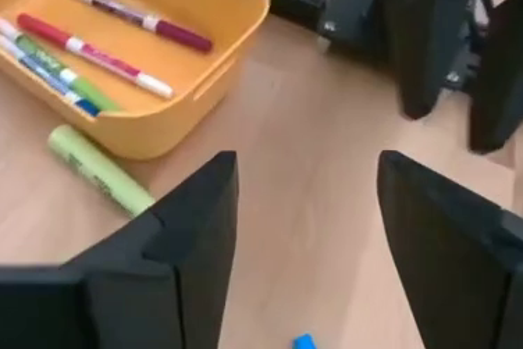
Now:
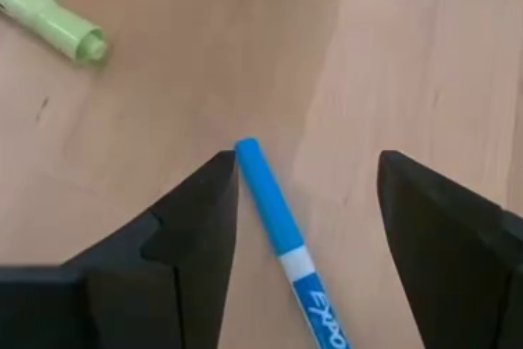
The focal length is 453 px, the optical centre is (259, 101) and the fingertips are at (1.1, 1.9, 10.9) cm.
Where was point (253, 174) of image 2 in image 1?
out of view
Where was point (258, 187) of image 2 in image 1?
out of view
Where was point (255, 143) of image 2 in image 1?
[309, 337]
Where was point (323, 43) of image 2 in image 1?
[358, 253]
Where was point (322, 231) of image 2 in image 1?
out of view
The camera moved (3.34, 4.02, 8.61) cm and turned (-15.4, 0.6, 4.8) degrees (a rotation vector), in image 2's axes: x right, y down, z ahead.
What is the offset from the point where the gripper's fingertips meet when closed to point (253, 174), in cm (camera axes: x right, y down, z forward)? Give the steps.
In image 1: out of view, so can't triangulate
Depth by eye ~ 18.4 cm
Right of the camera = (x - centre x) * depth / focal length = (253 - 259) * 18.4 / 453 = -0.2 cm
Down from the camera = (y - centre y) * depth / focal length = (174 - 101) * 18.4 / 453 = 3.0 cm
Offset = (right, down, depth) - fingertips = (-0.2, 3.0, 18.4) - (1.1, 1.9, 10.9) = (-1.3, 1.1, 7.5) cm
Between the fingers? no
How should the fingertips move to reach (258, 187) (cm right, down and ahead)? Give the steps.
In image 1: out of view, so can't triangulate
Depth by eye ~ 18.2 cm
Right of the camera = (x - centre x) * depth / focal length = (258 - 259) * 18.2 / 453 = 0.0 cm
Down from the camera = (y - centre y) * depth / focal length = (187 - 101) * 18.2 / 453 = 3.5 cm
Offset = (right, down, depth) - fingertips = (0.0, 3.5, 18.2) - (1.1, 1.9, 10.9) = (-1.1, 1.6, 7.3) cm
Between the fingers? no
